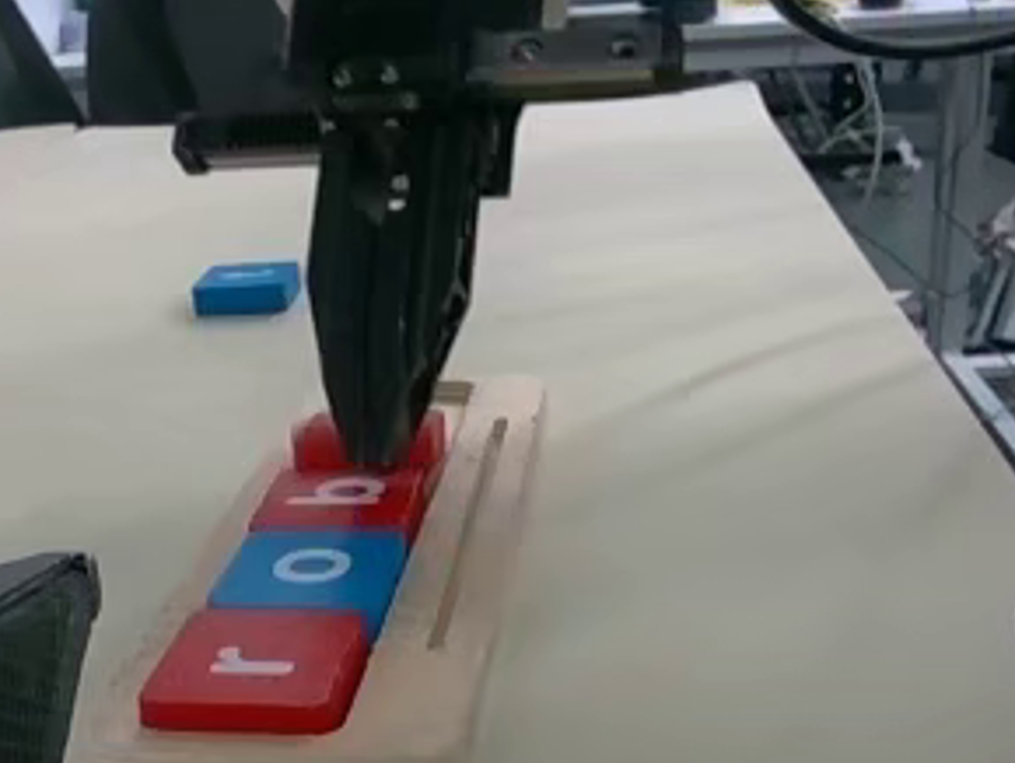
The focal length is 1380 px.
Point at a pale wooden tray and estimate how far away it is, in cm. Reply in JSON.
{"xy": [407, 736], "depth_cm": 19.8}
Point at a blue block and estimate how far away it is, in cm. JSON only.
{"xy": [281, 568], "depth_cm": 23.1}
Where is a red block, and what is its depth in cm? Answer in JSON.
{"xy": [243, 673], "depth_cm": 20.6}
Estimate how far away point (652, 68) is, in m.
0.26
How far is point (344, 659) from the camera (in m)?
0.21
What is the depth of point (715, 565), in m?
0.25
